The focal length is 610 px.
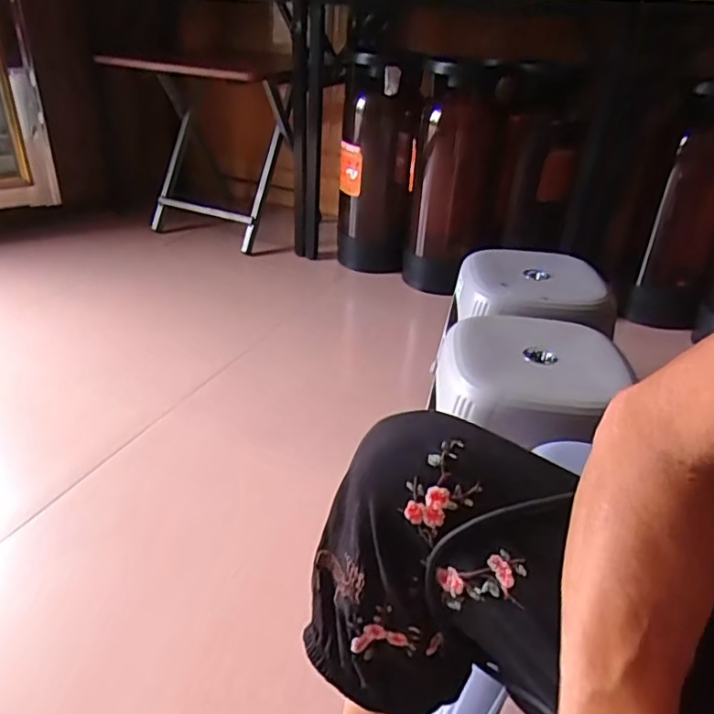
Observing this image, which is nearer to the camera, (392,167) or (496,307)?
(496,307)

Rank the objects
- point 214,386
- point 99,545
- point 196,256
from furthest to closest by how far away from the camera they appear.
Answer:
point 196,256, point 214,386, point 99,545

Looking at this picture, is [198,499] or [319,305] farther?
[319,305]

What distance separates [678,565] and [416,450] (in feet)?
0.496

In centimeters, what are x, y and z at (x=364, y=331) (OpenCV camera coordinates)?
(2.2, -7.2, 172.2)

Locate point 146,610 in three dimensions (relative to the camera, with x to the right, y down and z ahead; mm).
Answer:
(-283, 340, 812)

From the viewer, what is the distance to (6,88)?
6.319 feet

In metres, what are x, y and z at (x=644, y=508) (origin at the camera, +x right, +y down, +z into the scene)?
(0.132, 0.070, 0.278)

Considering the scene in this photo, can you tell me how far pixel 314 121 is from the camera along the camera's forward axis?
6.158 ft

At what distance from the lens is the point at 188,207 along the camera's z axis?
6.762 ft

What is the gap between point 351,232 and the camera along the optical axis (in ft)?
6.185

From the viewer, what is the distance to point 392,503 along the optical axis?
362mm

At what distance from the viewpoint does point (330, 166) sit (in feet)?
8.035

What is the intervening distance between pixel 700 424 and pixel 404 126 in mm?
1620

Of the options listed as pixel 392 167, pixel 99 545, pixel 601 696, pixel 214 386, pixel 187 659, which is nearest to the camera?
pixel 601 696

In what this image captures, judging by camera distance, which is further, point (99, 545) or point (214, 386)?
point (214, 386)

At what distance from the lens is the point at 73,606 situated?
31.37 inches

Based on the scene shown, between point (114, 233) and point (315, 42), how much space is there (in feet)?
3.092

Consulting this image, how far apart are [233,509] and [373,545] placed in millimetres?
626

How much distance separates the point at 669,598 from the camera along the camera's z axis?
0.264 metres

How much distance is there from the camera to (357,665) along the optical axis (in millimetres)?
426

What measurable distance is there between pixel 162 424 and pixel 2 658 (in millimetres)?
408

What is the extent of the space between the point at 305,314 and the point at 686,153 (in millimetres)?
1157
